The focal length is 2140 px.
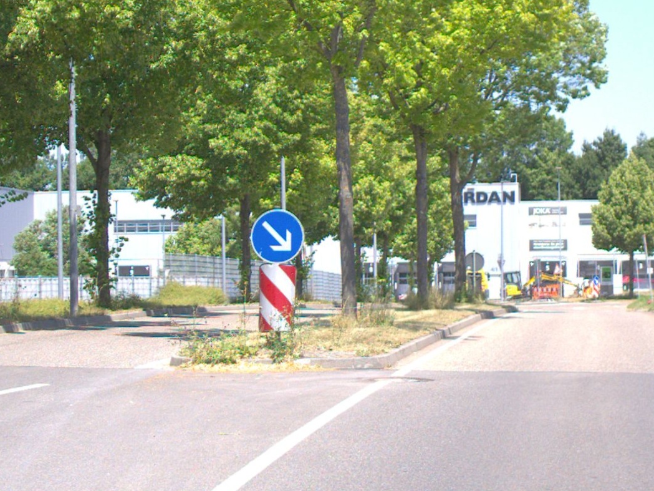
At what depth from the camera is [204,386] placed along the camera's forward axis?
19.9 meters

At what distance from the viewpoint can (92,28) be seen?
32824 mm

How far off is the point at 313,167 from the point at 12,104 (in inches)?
1327

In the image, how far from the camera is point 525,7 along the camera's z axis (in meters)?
42.8

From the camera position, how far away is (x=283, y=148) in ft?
193

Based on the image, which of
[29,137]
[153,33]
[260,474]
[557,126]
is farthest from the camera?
[557,126]

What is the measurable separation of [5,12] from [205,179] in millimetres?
29374

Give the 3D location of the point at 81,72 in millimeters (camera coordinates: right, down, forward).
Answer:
(-4380, -3083, 38075)

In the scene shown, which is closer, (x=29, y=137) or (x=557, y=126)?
(x=29, y=137)

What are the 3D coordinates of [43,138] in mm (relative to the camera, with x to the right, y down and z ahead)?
(-5630, -2121, 42199)

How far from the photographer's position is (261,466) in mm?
12869

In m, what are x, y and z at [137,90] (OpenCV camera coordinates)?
(-3.73, -3.03, 41.90)

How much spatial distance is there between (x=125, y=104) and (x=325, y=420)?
25978mm

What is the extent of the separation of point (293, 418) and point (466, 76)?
26075 mm

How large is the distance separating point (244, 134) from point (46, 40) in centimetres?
2799

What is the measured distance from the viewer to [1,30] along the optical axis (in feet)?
101

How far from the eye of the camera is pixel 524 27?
136 feet

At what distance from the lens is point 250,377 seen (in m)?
21.7

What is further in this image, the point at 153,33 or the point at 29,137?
the point at 29,137

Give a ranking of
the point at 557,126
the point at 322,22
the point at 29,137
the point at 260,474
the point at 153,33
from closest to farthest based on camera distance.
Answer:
the point at 260,474 < the point at 322,22 < the point at 153,33 < the point at 29,137 < the point at 557,126

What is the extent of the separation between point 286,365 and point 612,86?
118ft

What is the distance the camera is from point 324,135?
60.8 metres
